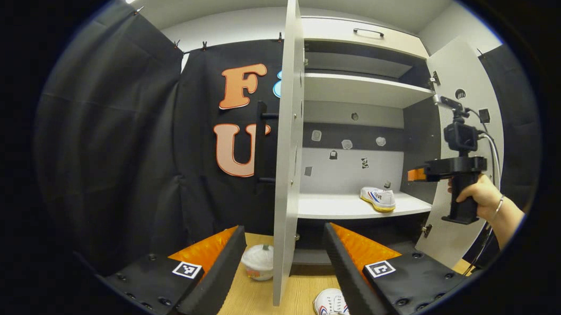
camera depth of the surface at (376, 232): 58.4 centimetres.
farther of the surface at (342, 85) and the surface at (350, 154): The surface at (350, 154).
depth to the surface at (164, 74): 76.6 centimetres.
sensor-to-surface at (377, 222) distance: 65.9 centimetres.
